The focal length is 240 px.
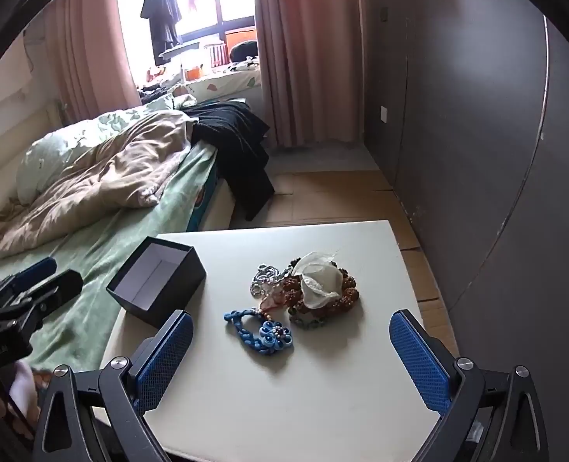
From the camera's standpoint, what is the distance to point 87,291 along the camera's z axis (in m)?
0.34

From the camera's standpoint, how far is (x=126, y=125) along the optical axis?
3.717 ft

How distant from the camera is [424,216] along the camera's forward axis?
0.87 metres

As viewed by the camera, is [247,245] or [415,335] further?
[247,245]

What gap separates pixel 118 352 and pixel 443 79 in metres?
1.08

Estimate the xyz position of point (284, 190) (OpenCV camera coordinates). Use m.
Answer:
(0.001, -0.226, 1.331)

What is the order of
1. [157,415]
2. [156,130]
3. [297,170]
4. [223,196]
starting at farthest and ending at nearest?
[297,170] > [223,196] > [156,130] > [157,415]

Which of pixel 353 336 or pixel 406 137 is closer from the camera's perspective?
pixel 353 336

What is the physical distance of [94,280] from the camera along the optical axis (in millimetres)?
364

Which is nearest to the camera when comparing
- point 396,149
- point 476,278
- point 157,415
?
point 157,415

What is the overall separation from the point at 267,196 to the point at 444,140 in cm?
88.3

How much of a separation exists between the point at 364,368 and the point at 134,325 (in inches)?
12.70

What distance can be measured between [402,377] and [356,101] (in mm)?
1681

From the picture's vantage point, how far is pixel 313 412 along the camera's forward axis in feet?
0.63

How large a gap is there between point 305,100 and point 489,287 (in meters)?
1.51

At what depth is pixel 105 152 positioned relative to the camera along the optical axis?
787 mm

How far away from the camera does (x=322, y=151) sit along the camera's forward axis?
1674 mm

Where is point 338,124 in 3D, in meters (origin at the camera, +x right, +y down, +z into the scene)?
(0.383, -0.771, 1.578)

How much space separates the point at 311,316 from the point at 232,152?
2.681ft

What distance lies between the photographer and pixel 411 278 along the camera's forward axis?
798 mm

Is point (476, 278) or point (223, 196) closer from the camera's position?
point (476, 278)

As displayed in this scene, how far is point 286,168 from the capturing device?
1.52 meters

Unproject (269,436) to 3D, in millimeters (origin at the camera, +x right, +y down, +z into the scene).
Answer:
(-16, 208, 177)
